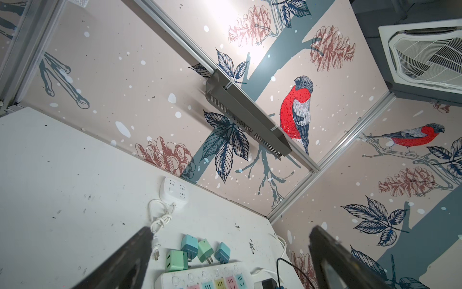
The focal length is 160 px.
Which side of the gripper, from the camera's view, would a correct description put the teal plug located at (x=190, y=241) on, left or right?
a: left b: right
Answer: a
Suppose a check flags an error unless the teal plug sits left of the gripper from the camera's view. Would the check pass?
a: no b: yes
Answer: b
